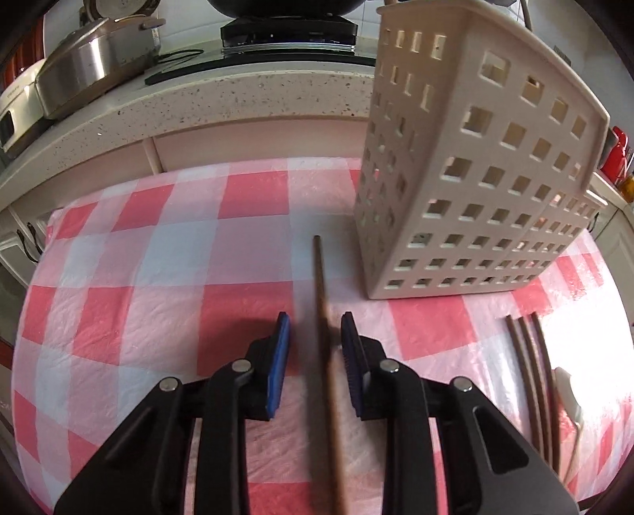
Question: Is it point (124,224) or point (498,278) that's closer to the camera?
Options: point (124,224) | point (498,278)
Answer: point (498,278)

Question: depth from camera for point (127,166)
Options: 101 mm | 194 mm
Answer: 194 mm

Question: Work out how far point (238,139) is from the camera's viewpoint.
Options: 201 mm | 341 mm
Answer: 201 mm

